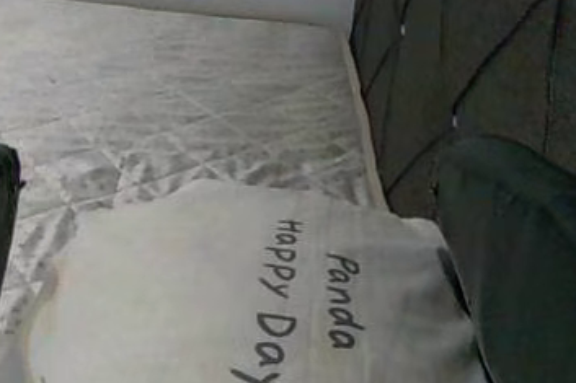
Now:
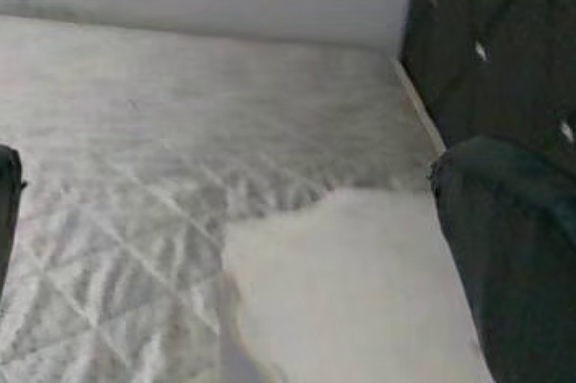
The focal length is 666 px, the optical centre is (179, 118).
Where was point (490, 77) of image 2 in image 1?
[404, 59]
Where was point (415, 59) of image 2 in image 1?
[359, 37]
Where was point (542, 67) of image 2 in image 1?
[439, 50]
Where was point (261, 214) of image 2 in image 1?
[150, 199]
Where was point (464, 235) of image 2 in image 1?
on the gripper
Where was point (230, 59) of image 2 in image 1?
[168, 34]
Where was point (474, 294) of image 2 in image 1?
on the gripper
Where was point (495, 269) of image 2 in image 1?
on the gripper
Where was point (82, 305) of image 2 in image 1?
out of view
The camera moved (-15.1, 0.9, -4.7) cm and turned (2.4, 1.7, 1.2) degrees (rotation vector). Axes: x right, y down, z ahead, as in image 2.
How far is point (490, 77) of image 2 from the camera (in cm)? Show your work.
Match in image 1: (404, 59)
Lens distortion: small
Without the rotation = (404, 59) rotated by (-2.4, -1.7, -1.2) degrees = (381, 83)
Parallax in x = 381 − 490 = -109 px
Pixels from centre = 381 − 179 = 202 px
Depth = (focal length × move right − pixels from centre × move ahead) ÷ parallax = (666 × (-15.1) − 202 × (-4.7)) ÷ (-109) = (-10056.6 − (-949.4)) ÷ (-109) = -9107.2 ÷ (-109) = 83.6 cm
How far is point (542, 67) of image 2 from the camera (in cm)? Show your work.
Match in image 1: (439, 50)
Lens distortion: small
Without the rotation = (439, 50) rotated by (-2.4, -1.7, -1.2) degrees = (414, 74)
Parallax in x = 414 − 542 = -128 px
Pixels from centre = 414 − 179 = 235 px
Depth = (focal length × move right − pixels from centre × move ahead) ÷ parallax = (666 × (-15.1) − 235 × (-4.7)) ÷ (-128) = (-10056.6 − (-1104.5)) ÷ (-128) = -8952.1 ÷ (-128) = 69.9 cm
